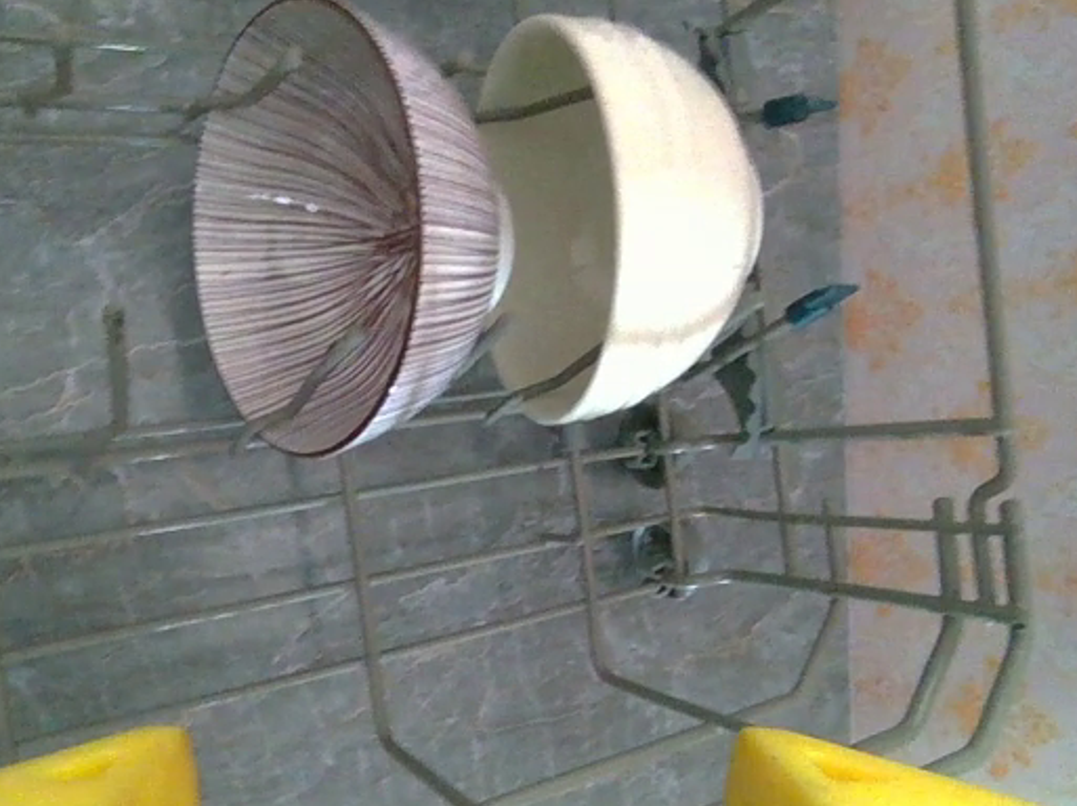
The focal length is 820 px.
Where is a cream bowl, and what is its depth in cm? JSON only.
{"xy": [630, 206], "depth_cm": 19.0}
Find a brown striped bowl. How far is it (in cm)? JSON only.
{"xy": [334, 227], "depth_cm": 24.8}
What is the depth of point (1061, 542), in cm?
39.2
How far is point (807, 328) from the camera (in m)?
0.415
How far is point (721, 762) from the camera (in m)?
0.380
